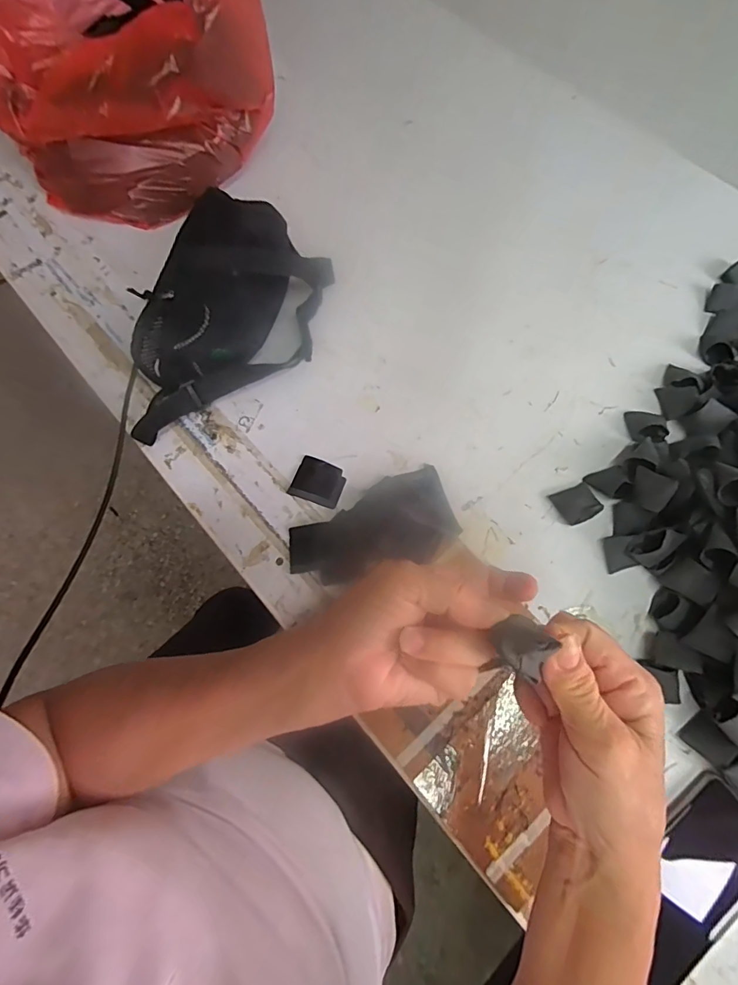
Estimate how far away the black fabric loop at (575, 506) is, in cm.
48.8
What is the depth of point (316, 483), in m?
0.499
